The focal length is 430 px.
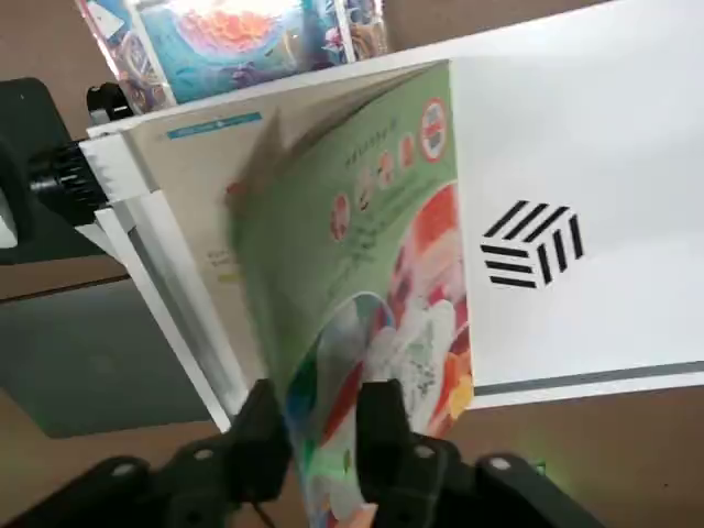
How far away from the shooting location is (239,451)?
0.103 meters

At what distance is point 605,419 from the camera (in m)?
0.503

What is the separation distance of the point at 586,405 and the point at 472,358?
26.7 centimetres

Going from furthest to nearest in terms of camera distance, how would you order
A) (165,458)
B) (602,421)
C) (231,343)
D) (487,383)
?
1. (165,458)
2. (602,421)
3. (487,383)
4. (231,343)

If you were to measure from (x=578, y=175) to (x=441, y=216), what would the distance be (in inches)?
3.29

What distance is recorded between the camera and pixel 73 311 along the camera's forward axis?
0.452 m

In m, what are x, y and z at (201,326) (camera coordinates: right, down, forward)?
(-0.110, 0.041, 0.305)

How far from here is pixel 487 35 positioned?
213mm

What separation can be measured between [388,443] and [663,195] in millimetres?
241

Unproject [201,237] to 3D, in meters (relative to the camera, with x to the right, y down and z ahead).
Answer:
(-0.095, -0.020, 0.264)

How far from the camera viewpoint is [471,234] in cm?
26.9

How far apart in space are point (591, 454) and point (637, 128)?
1.521ft

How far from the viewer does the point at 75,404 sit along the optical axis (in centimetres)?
52.8

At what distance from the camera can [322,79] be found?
8.85 inches

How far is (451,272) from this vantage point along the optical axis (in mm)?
266

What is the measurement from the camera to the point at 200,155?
0.775ft

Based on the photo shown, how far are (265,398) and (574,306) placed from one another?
0.804 ft

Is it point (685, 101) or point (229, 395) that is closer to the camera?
point (685, 101)

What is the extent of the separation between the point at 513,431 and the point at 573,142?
1.321 ft

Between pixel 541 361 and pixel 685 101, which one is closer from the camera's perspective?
pixel 685 101

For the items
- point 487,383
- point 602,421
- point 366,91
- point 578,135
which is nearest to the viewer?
point 366,91

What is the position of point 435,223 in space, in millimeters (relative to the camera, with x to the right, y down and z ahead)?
(45, -25, 238)

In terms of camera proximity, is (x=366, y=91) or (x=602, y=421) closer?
(x=366, y=91)
